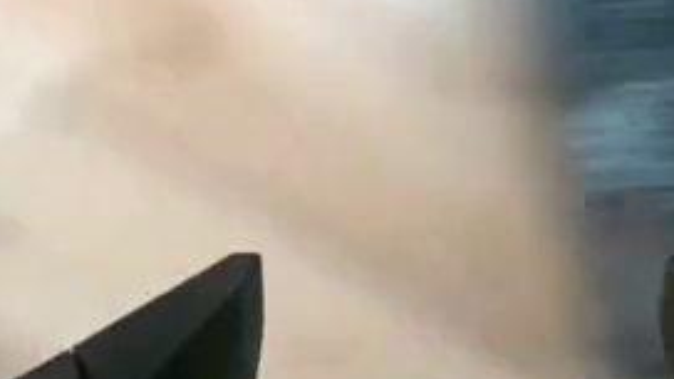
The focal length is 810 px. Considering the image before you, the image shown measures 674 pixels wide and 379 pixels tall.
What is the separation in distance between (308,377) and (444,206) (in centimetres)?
7.0

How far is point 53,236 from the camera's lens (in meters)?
0.27

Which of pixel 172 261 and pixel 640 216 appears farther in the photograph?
pixel 172 261

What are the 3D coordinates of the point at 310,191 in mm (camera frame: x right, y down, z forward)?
(-8, 1, 257)

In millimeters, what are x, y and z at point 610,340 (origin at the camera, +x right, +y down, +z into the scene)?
(87, 48, 252)

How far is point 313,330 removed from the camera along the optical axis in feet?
0.86

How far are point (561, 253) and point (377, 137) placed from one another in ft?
0.22

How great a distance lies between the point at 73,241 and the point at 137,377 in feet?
0.68

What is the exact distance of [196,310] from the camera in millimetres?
88

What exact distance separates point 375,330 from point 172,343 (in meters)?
0.18

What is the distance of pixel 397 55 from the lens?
9.85 inches

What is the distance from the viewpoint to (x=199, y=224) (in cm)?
26.2

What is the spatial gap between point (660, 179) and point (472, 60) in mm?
68

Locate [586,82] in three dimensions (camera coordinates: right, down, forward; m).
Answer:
(0.077, -0.033, 0.243)

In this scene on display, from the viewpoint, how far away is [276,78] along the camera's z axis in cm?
25.5

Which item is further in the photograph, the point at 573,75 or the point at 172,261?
the point at 172,261

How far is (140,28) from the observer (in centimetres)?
25.8

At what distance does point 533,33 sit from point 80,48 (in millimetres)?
144

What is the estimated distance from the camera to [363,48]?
251 millimetres

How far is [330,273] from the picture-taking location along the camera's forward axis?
0.26 metres
